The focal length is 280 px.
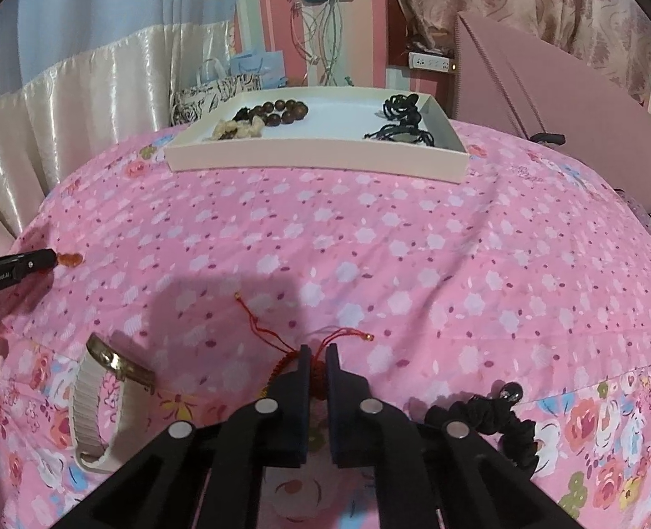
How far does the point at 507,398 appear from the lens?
0.349ft

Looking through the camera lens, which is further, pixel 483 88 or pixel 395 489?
pixel 483 88

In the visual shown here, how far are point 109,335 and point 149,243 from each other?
0.091m

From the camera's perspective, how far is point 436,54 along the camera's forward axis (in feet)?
2.414

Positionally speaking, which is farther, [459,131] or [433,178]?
[459,131]

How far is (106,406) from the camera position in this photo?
111mm

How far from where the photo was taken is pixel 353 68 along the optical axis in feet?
2.756

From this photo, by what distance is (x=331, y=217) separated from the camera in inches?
8.44

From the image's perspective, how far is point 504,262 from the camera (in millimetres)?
176

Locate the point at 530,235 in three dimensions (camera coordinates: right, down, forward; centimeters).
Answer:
(17.6, -2.7, 19.3)

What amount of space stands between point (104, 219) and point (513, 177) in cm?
45.4

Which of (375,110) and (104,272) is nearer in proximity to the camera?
(104,272)

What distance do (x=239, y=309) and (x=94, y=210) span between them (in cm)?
26.1

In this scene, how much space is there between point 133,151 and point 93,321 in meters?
0.328

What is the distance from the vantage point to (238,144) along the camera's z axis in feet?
0.847

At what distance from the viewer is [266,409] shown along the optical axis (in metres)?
0.068

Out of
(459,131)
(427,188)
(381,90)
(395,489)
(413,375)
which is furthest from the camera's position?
(381,90)

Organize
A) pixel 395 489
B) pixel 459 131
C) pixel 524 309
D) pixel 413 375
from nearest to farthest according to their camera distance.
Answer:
1. pixel 395 489
2. pixel 413 375
3. pixel 524 309
4. pixel 459 131

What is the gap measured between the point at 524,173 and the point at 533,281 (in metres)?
0.178

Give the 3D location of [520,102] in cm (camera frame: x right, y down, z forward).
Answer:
(68.7, -57.7, 68.2)

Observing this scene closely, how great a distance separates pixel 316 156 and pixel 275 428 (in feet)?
0.802

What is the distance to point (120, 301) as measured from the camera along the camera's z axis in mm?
165

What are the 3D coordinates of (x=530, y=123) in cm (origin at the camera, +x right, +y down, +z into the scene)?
(74.6, -51.9, 71.8)
